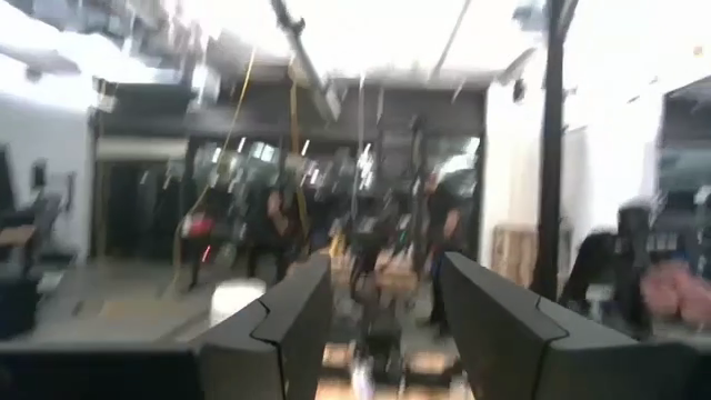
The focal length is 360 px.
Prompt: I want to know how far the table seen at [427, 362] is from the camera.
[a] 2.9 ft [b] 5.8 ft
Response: a

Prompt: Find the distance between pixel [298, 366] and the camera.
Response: 0.2 ft

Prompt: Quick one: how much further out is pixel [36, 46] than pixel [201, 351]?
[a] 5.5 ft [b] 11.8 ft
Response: b

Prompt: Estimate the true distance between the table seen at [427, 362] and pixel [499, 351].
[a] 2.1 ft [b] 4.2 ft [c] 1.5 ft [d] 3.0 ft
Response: d

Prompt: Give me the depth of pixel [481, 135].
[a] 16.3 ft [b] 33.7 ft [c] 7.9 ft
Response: a

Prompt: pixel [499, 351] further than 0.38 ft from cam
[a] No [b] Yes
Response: a

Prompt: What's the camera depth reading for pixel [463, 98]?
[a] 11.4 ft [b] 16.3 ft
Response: b

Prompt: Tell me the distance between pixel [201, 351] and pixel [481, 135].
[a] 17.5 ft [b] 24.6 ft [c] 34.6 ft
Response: a

